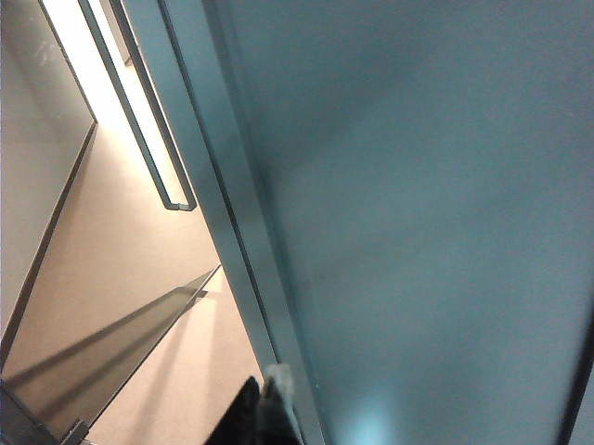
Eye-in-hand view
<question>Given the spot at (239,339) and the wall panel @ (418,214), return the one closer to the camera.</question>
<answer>The wall panel @ (418,214).</answer>
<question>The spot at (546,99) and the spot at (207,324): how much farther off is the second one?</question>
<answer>148.0 cm.</answer>
